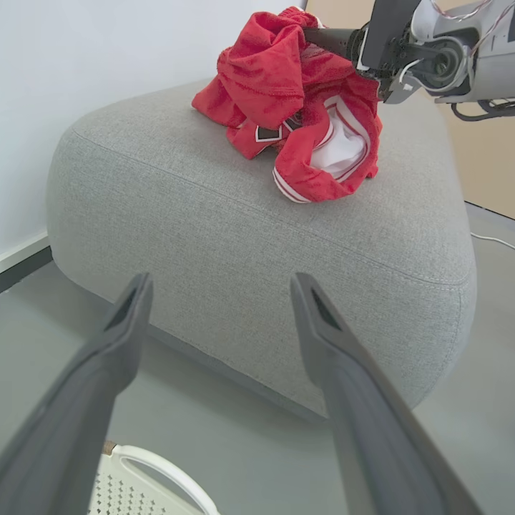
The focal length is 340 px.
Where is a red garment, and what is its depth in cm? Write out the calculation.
Position in the image: (283, 79)
Endpoints: (235, 43), (372, 176)
Span in the image = sqrt((372 - 235)^2 + (176 - 43)^2) = 191 px
Real span: about 19.5 cm
Distance = focal length * real span / span in the image = 340 * 19.5 / 191 = 34.7 cm
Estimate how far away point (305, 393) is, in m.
0.417
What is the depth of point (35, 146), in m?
0.527
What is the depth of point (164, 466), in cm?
31.2
